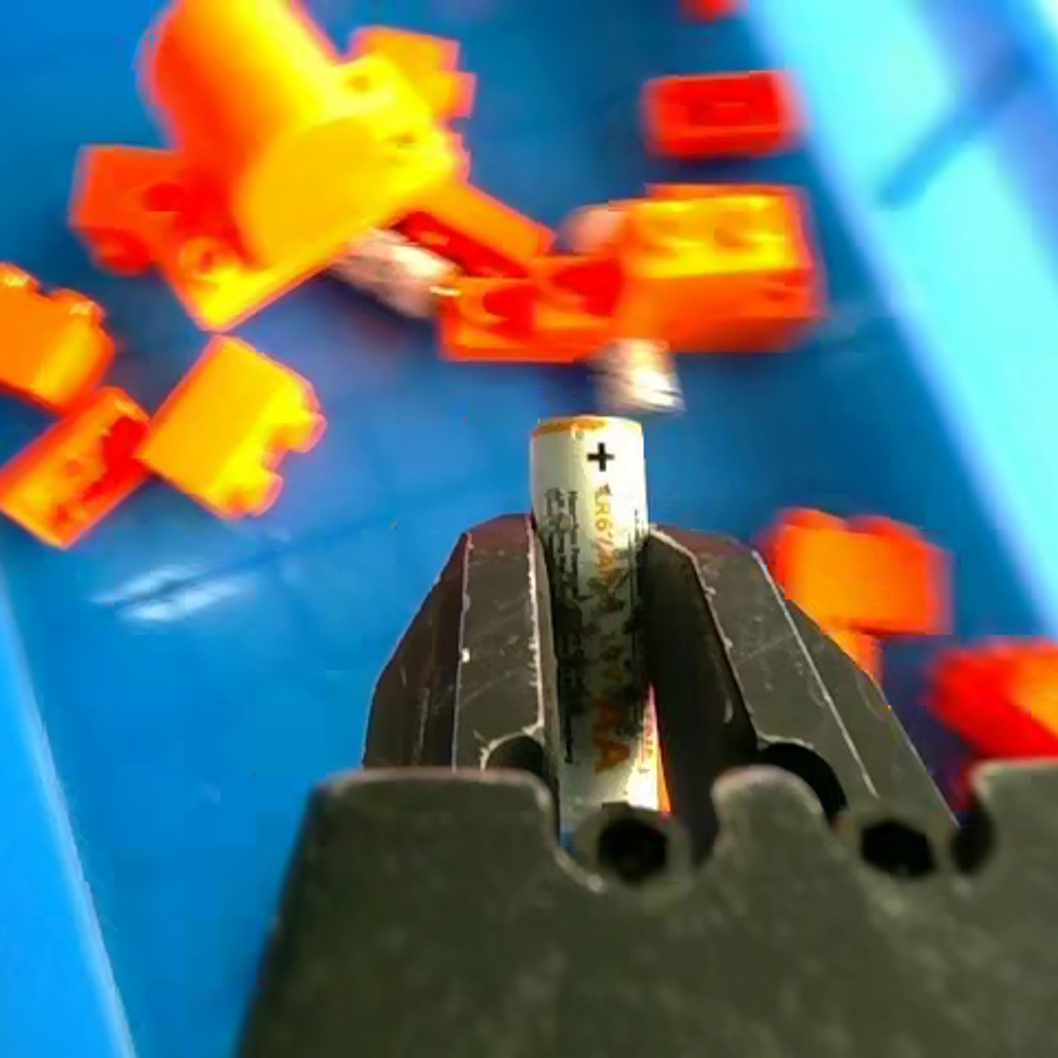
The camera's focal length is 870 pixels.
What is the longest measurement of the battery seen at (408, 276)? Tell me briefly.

Around 2.1 cm, longest side.

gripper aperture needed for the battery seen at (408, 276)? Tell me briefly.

1.4 cm, roughly.

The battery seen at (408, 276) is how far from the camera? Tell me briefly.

17.8 cm or so.

